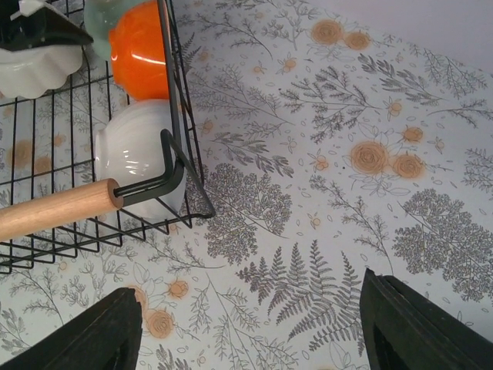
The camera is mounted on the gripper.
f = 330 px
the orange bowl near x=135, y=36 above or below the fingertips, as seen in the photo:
Above
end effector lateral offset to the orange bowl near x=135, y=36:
Left by 11.5 cm
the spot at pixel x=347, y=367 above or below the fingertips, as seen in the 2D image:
Below
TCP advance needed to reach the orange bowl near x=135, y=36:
28.2 cm
